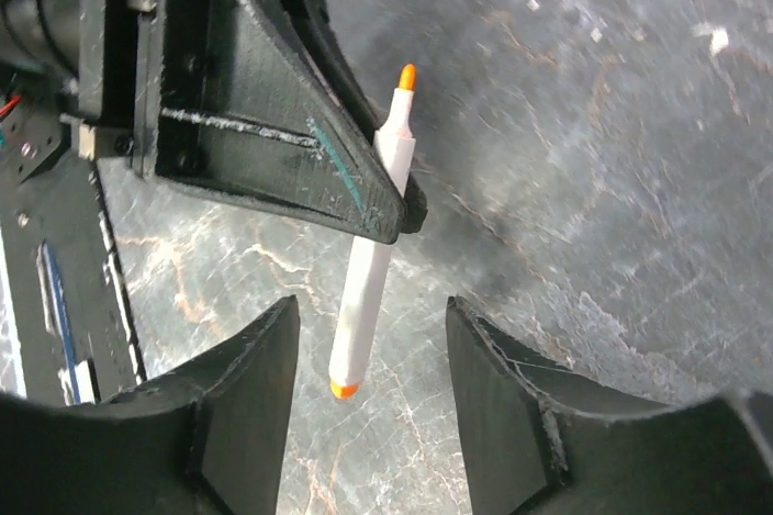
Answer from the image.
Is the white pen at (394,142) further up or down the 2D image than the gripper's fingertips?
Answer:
Up.
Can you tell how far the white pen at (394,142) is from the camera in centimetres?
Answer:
Roughly 14.3cm.
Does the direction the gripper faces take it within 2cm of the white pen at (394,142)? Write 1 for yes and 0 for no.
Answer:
0
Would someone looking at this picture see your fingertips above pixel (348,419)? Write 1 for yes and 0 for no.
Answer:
1.
